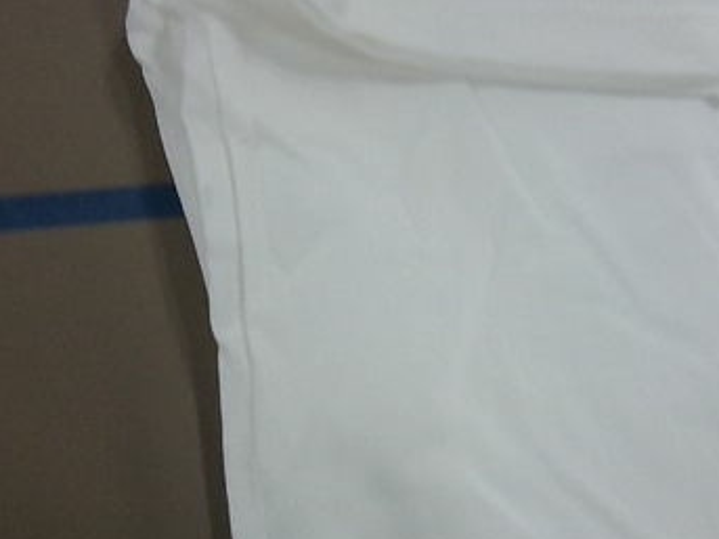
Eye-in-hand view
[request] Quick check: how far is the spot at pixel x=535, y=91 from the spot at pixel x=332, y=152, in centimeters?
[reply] 5.9 centimeters or so.
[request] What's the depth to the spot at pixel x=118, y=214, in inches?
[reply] About 9.9 inches from the camera.
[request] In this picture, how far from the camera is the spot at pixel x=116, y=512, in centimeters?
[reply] Somewhere near 22.2 centimeters.
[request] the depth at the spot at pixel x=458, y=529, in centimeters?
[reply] Estimated at 22.1 centimeters.
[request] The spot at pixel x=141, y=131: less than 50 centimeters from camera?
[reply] Yes.
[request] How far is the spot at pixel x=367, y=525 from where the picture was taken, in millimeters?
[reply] 222 millimeters.
